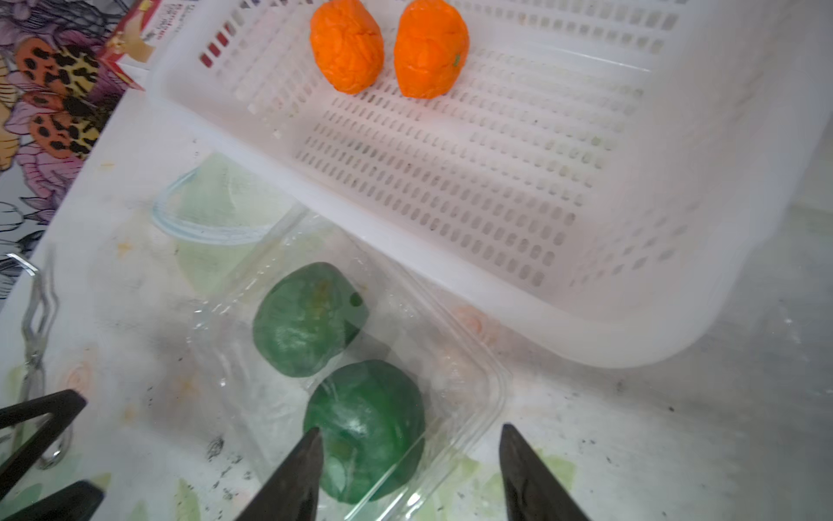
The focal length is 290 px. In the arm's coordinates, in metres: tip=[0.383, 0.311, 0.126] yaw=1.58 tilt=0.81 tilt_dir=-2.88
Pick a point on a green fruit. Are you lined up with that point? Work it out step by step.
Green fruit: at (365, 407)
Spot straight below the gripper: (454, 403)
Error right in the picture ~ -0.043 m
Error up in the picture ~ 0.001 m
Picture right, in the arm's axes = (cos(yaw), sin(yaw)) = (cos(1.58), sin(1.58)) = (-0.009, 1.000)
Picture up, in the arm's axes = (-sin(yaw), cos(yaw)) = (-1.000, -0.009)
Move = error right * picture right + error up * picture up = -0.043 * (-0.009, 1.000) + 0.001 * (-1.000, -0.009) = (-0.001, -0.043) m
Goal = tip + move = (0.383, 0.311) + (-0.001, -0.043) = (0.382, 0.268) m
Distance to move = sqrt((-0.001)**2 + (-0.043)**2) = 0.043 m
Lined up (within 0.02 m)? 0.043 >= 0.02, so no
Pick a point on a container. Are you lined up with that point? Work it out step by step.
Container: at (414, 337)
Spot straight below the gripper: (454, 403)
Error right in the picture ~ -0.028 m
Error up in the picture ~ 0.043 m
Picture right, in the arm's axes = (cos(yaw), sin(yaw)) = (cos(1.58), sin(1.58)) = (-0.009, 1.000)
Picture up, in the arm's axes = (-sin(yaw), cos(yaw)) = (-1.000, -0.009)
Move = error right * picture right + error up * picture up = -0.028 * (-0.009, 1.000) + 0.043 * (-1.000, -0.009) = (-0.043, -0.028) m
Goal = tip + move = (0.383, 0.311) + (-0.043, -0.028) = (0.340, 0.283) m
Distance to move = sqrt((-0.043)**2 + (-0.028)**2) = 0.051 m
Lined up (within 0.02 m)? 0.051 >= 0.02, so no
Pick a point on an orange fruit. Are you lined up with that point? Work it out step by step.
Orange fruit: at (345, 37)
Spot straight below the gripper: (454, 403)
Error right in the picture ~ -0.077 m
Error up in the picture ~ 0.281 m
Picture right, in the arm's axes = (cos(yaw), sin(yaw)) = (cos(1.58), sin(1.58)) = (-0.009, 1.000)
Picture up, in the arm's axes = (-sin(yaw), cos(yaw)) = (-1.000, -0.009)
Move = error right * picture right + error up * picture up = -0.077 * (-0.009, 1.000) + 0.281 * (-1.000, -0.009) = (-0.280, -0.080) m
Goal = tip + move = (0.383, 0.311) + (-0.280, -0.080) = (0.103, 0.231) m
Distance to move = sqrt((-0.280)**2 + (-0.080)**2) = 0.291 m
Lined up (within 0.02 m)? 0.291 >= 0.02, so no
